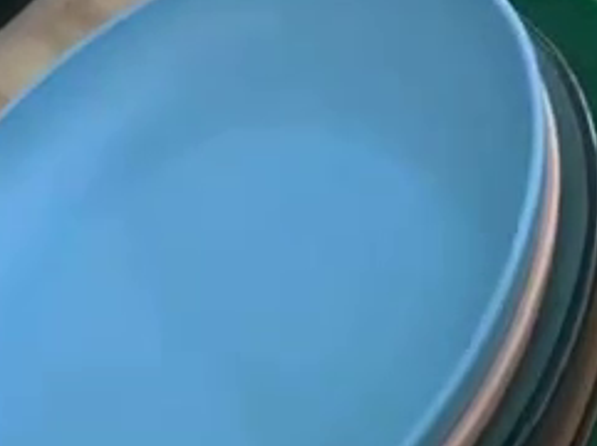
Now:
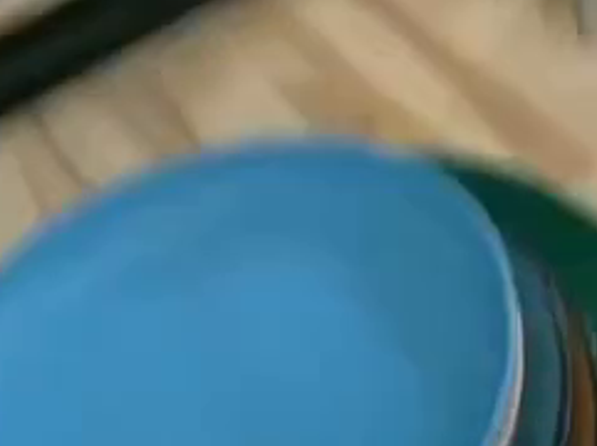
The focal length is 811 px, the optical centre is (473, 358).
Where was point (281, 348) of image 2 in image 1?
[225, 220]
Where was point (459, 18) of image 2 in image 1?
out of view
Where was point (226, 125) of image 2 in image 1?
hidden
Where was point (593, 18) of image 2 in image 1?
out of view
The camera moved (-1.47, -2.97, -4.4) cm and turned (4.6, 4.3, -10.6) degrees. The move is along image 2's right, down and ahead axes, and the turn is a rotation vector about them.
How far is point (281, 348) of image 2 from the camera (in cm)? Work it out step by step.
In image 1: (225, 220)
Lens distortion: small
Without the rotation = (225, 220) rotated by (-4.6, -4.3, 10.6) degrees = (185, 234)
Parallax in y = 234 - 348 = -114 px
Pixels from centre = 234 - 358 = -124 px
Depth = (focal length · move down - pixels from centre · move ahead) / parallax = (811 · (-2.97) - (-124) · (-4.4)) / (-114) = (-2408.67 - 545.6) / (-114) = -2954.27 / (-114) = 25.9 cm
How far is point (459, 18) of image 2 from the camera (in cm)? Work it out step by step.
In image 1: out of view, so can't triangulate
Estimated depth ≈ 41.9 cm
